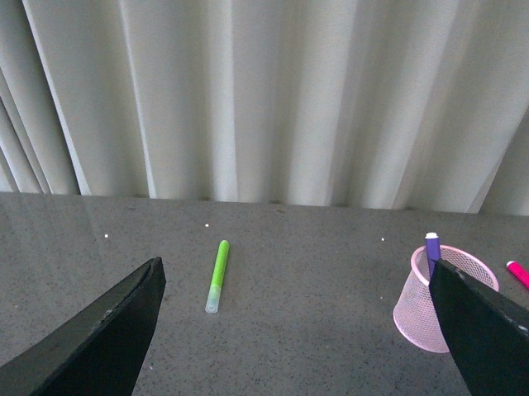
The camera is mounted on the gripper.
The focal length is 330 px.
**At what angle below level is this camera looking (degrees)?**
31

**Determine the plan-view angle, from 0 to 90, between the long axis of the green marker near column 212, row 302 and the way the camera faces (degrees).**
1

